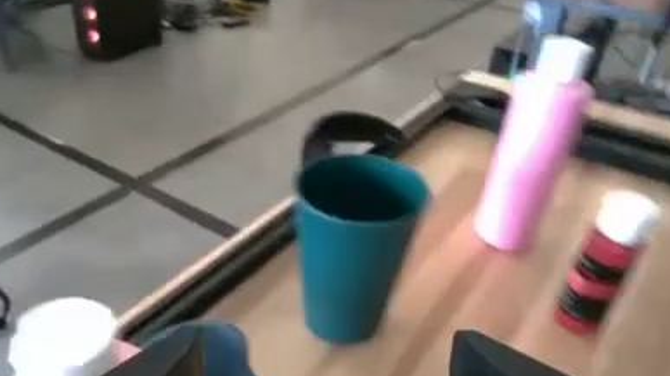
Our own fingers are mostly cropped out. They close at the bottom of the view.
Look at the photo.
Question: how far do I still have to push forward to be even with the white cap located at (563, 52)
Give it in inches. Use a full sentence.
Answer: Ignoring sideways offset, the white cap located at (563, 52) is ahead of the fingertips along the gripper's pointing direction by 12 in.

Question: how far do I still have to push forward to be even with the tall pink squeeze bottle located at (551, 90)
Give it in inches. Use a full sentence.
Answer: Ignoring sideways offset, the tall pink squeeze bottle located at (551, 90) is ahead of the fingertips along the gripper's pointing direction by 12 in.

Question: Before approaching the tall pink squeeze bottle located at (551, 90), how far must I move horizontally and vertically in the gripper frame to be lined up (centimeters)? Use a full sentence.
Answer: The alignment correction needed for the tall pink squeeze bottle located at (551, 90) in gripper coordinates is 18 cm to the right and 4 cm up.

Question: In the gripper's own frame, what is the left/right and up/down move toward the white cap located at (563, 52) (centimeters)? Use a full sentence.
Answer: To center the white cap located at (563, 52) on the tool axis, the gripper moves 18 cm to the right and 6 cm up.

